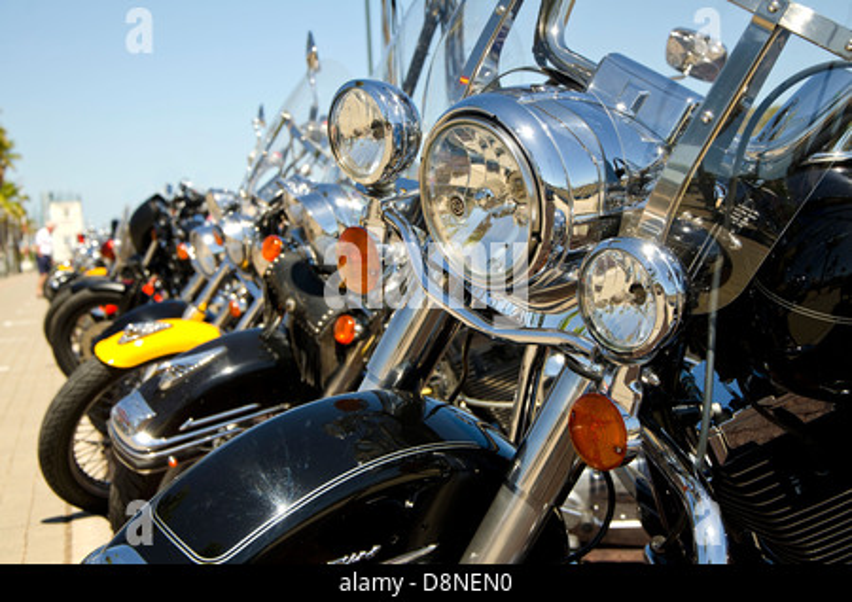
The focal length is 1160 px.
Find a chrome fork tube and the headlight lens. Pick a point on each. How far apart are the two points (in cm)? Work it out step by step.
Chrome fork tube: at (531, 479), depth ≈ 123.7 cm
Headlight lens: at (479, 201), depth ≈ 123.2 cm
Gap across the image ≈ 30.2 cm
Depth gap = 123.7 - 123.2 = 0.5 cm
Straight-line distance = √(gap across the image² + depth gap²) = √(30.2² + 0.5²) = 30.2 cm
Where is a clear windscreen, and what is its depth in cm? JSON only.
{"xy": [298, 133], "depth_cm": 303.3}
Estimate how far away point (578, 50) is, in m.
1.472
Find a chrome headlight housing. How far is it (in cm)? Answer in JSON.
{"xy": [531, 186], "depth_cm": 115.1}
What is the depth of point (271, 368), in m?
2.114
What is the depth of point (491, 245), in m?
1.224
